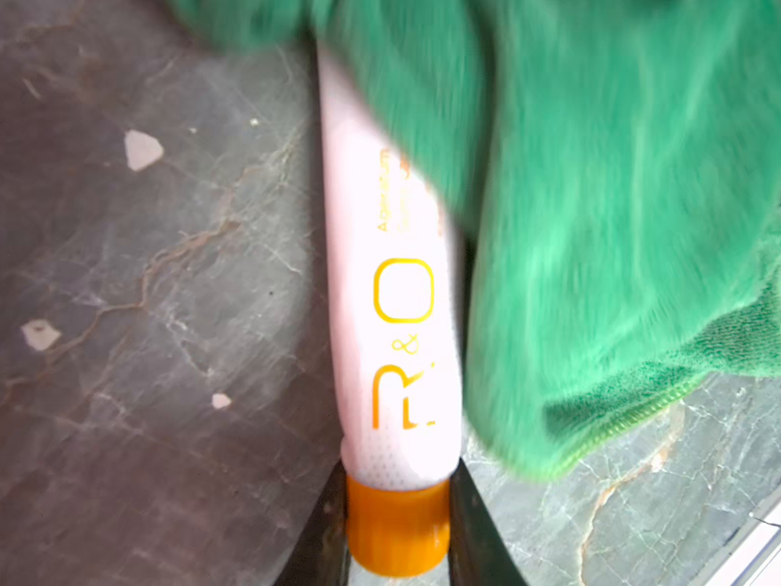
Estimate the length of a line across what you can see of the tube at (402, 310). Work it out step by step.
Real size ≈ 3.2 cm
Edges: (329, 314), (458, 308)
Apparent size = √((458 − 329)² + (314 − 308)²) = 129 px
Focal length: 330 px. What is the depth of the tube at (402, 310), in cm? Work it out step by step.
Depth = focal length × real size / apparent size = 330 × 3.2 / 129 = 8.2 cm
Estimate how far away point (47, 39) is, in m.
0.077
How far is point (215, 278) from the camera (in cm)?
8.9
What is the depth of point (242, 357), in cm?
9.2
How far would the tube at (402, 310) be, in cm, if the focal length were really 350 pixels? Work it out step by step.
Depth = focal length × real size / apparent size = 350 × 3.2 / 129 = 8.7 cm
